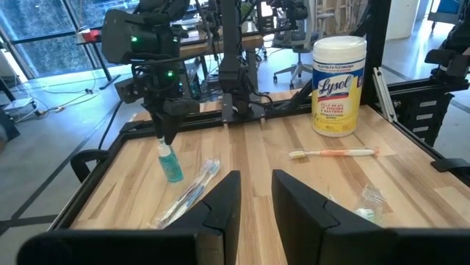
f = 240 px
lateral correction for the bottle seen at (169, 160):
left
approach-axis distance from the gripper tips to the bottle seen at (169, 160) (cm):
34.8
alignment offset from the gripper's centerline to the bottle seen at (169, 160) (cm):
left 15.1, then down 16.4
